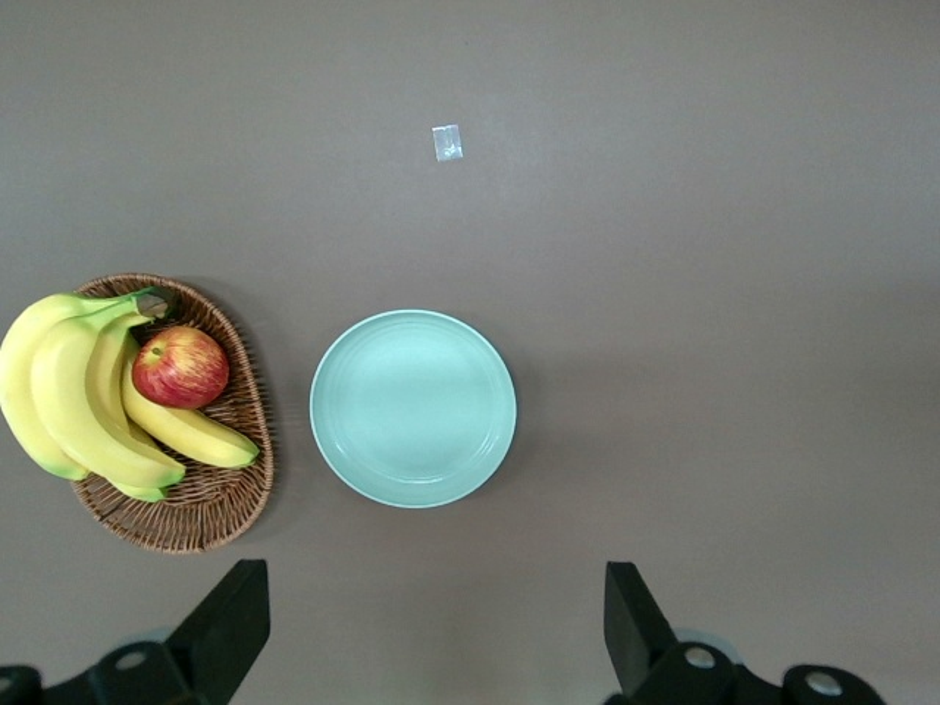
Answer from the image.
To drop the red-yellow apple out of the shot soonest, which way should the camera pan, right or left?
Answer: right
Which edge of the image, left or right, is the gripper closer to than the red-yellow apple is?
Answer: right
